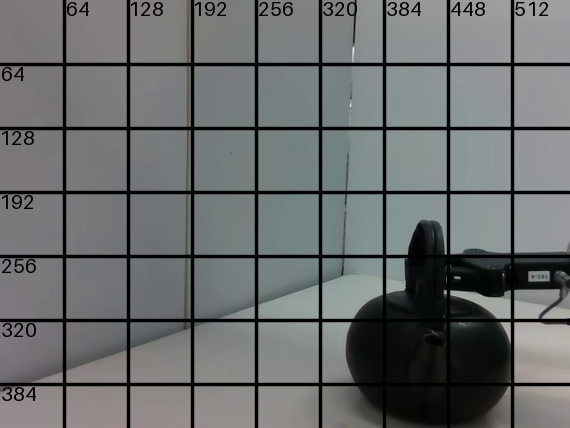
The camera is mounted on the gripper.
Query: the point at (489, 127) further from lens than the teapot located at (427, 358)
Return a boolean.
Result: true
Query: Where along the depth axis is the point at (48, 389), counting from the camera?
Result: 48cm
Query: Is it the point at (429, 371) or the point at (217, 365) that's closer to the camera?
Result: the point at (429, 371)
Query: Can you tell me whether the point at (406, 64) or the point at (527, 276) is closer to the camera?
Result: the point at (527, 276)
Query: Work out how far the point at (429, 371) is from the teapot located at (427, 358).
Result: 1cm
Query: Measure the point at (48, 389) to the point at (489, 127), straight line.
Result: 68cm
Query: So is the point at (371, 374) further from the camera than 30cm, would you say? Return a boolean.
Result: true
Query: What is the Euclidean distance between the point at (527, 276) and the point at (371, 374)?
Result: 15cm
